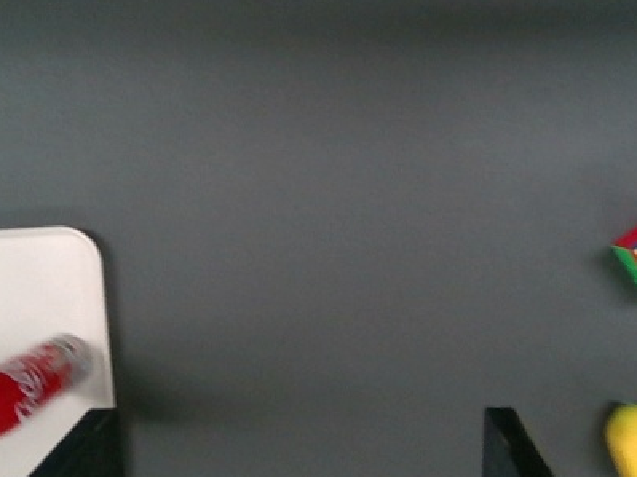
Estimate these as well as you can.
3D distance between the point at (609, 382) and the point at (360, 224): 0.261 meters
the point at (609, 382) depth value: 0.542 meters
camera range to the point at (224, 302): 0.563 meters
viewer distance to the point at (420, 122): 0.533 meters
dist the point at (420, 122) to the point at (216, 90): 0.183 meters
the point at (107, 176) distance from lens: 0.561 meters
camera range to the point at (216, 90): 0.545 meters
camera depth of the point at (360, 224): 0.546 meters
